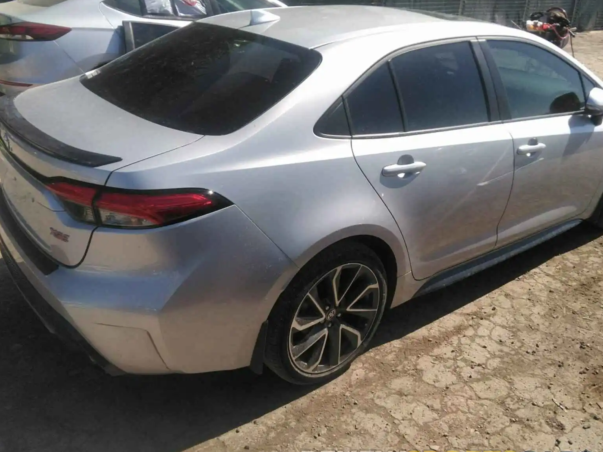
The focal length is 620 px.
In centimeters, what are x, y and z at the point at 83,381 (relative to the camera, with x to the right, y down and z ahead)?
(-102, 73, 293)

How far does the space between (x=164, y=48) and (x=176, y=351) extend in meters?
1.73

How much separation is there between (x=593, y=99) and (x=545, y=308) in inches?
55.6

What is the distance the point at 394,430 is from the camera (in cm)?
279

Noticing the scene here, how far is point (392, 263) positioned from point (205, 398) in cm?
111

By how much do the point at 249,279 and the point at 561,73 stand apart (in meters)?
2.81

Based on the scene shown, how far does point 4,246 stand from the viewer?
293 cm

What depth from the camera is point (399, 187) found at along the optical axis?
9.62ft

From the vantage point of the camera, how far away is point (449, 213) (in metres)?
3.22

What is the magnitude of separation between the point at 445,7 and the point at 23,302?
14267mm

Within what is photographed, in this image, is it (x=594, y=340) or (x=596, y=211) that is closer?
(x=594, y=340)

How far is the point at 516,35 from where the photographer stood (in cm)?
374

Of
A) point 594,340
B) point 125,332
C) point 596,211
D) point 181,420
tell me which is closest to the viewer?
point 125,332

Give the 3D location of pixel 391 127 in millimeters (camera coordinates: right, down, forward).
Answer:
(441, -480, 2994)

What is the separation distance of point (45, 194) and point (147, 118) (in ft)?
1.75

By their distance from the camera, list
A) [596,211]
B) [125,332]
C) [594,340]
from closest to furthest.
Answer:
[125,332]
[594,340]
[596,211]

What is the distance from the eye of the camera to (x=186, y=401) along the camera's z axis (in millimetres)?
2879

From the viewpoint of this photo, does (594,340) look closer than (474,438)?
No

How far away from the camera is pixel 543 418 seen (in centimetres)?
294

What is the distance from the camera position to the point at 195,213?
2.31m

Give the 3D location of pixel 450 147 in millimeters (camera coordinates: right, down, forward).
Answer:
(771, -408, 3168)

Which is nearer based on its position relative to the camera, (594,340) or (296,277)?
(296,277)

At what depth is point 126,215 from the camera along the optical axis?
2266 millimetres
